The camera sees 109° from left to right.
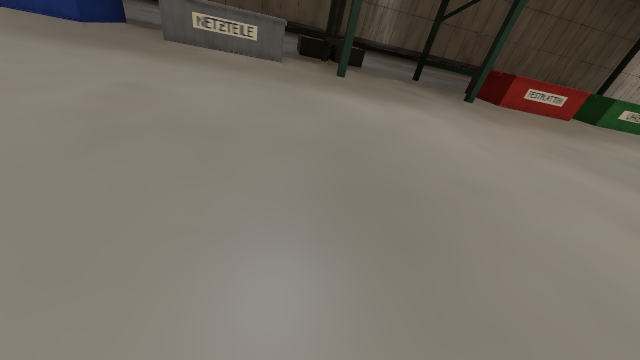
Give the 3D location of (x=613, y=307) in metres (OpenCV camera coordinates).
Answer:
(0.229, 0.099, 0.180)

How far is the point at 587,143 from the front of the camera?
809 millimetres

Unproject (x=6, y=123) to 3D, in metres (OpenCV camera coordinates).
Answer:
(-0.310, -0.056, 0.228)

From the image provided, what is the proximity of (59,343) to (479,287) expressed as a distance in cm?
24.1

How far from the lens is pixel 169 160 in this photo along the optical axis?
22.9 cm

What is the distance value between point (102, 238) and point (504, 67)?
2513 millimetres

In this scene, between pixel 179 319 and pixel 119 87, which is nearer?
pixel 179 319

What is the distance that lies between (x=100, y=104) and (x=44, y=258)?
0.878 feet

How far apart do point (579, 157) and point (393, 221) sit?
721 millimetres

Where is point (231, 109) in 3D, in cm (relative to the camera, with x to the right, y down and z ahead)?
(-14.9, -11.9, 38.9)

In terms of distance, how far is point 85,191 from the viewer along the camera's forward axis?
0.174 metres

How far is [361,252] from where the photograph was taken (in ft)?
0.580

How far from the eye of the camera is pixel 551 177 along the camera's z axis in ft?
1.370

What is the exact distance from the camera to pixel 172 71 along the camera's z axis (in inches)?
20.63

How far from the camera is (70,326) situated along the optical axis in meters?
0.105

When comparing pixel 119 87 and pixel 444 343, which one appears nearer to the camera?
pixel 444 343

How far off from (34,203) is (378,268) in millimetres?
241

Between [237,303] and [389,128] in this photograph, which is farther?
[389,128]

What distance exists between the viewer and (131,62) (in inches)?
20.47

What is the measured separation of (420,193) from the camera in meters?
0.273

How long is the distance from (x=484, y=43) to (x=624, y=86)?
1545 mm

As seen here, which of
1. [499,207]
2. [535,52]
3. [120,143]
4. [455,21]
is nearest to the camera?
[120,143]

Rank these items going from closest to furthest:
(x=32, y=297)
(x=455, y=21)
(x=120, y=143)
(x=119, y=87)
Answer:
(x=32, y=297), (x=120, y=143), (x=119, y=87), (x=455, y=21)
